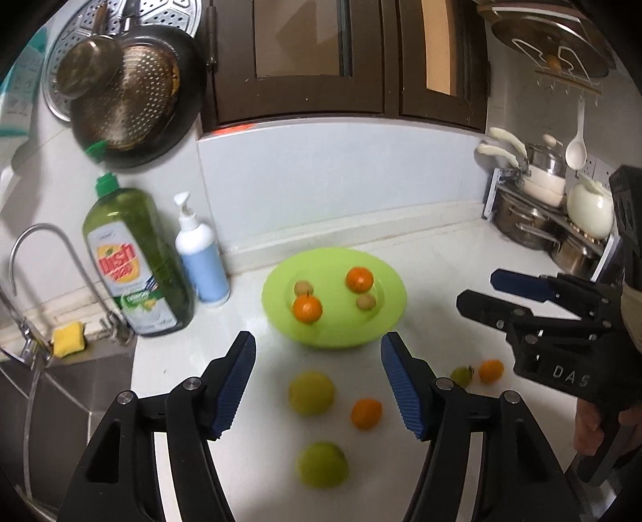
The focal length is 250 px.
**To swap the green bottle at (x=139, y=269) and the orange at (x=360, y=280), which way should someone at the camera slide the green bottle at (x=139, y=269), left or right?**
Right.

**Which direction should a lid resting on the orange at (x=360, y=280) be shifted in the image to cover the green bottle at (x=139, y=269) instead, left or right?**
Left.

